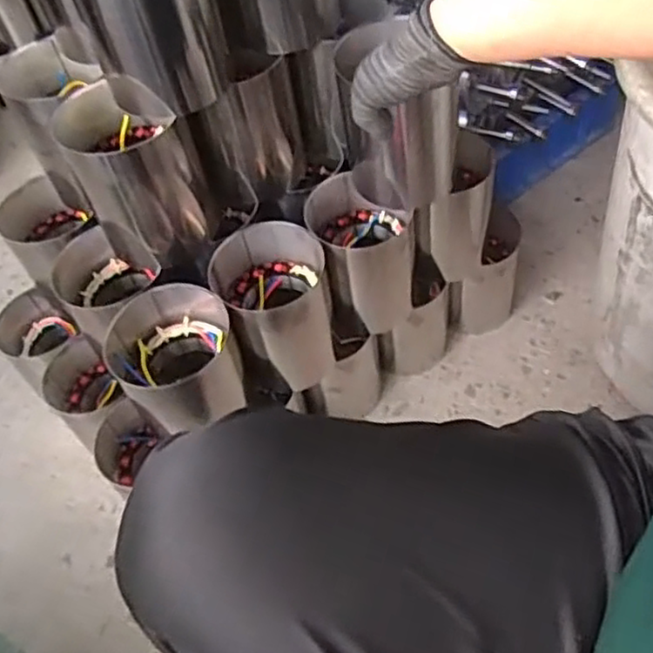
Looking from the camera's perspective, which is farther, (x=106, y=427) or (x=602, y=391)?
(x=602, y=391)

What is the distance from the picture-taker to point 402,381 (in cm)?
98.5

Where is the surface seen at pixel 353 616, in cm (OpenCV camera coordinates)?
(1.4, 13.8, 35.0)

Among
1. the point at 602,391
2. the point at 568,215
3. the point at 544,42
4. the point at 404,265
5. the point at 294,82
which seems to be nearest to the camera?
the point at 544,42

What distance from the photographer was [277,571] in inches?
13.42

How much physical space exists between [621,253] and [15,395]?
857 millimetres

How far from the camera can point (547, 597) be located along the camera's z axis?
0.37m

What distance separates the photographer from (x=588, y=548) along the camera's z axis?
0.38m

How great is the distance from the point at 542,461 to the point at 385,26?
0.45 metres

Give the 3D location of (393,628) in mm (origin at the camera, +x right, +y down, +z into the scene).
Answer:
(34, 146, 357)

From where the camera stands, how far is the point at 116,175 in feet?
2.14

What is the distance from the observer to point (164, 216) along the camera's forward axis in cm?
72.8

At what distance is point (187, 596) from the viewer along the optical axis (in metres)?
0.34

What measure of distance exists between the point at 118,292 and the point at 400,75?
1.470ft

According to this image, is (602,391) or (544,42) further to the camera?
(602,391)

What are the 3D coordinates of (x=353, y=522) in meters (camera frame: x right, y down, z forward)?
(0.014, 0.095, 0.353)

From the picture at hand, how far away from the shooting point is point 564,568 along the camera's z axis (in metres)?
0.37

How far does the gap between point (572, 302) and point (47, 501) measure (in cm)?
78.5

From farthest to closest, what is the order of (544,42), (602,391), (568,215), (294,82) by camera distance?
(568,215) > (602,391) > (294,82) > (544,42)

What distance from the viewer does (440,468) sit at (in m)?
0.38

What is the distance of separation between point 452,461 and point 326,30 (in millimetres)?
500

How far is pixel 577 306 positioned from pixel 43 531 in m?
0.80
